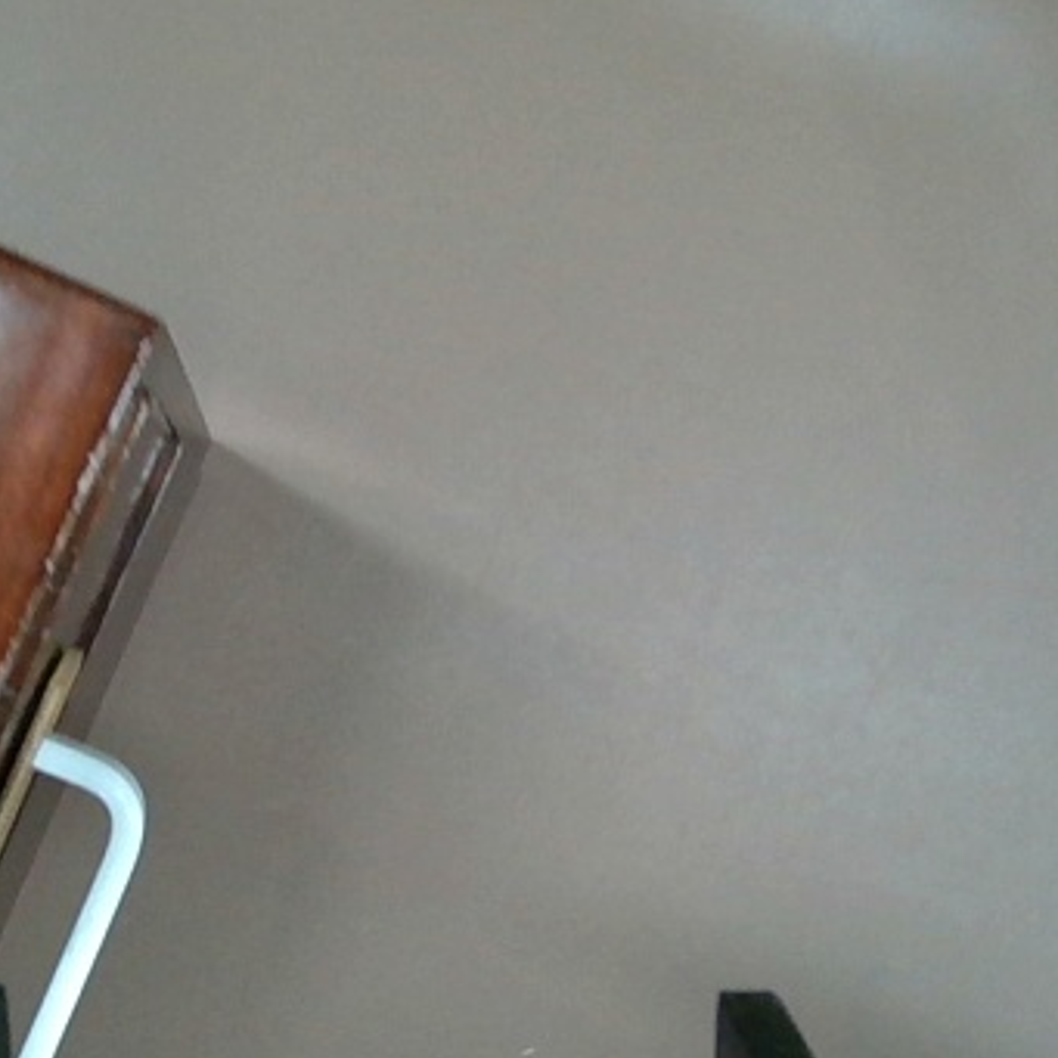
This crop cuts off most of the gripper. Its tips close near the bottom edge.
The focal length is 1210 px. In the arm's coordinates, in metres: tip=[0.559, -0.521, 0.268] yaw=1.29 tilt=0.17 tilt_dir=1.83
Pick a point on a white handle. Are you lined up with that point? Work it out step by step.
White handle: pixel (66, 758)
Where the gripper would land: (301, 774)
Gap right in the picture ~ -0.057 m
Gap up in the picture ~ 0.028 m
Picture right, in the arm's axes = (cos(yaw), sin(yaw)) = (cos(1.29), sin(1.29)) = (0.277, 0.961)
Picture up, in the arm's axes = (-sin(yaw), cos(yaw)) = (-0.961, 0.277)
Move = gap right * picture right + gap up * picture up = -0.057 * (0.277, 0.961) + 0.028 * (-0.961, 0.277) = (-0.043, -0.047) m
Target = tip + move = (0.559, -0.521) + (-0.043, -0.047) = (0.516, -0.568) m
Distance to move = sqrt((-0.043)**2 + (-0.047)**2) = 0.064 m
Lined up (within 0.02 m)? 0.064 >= 0.02, so no
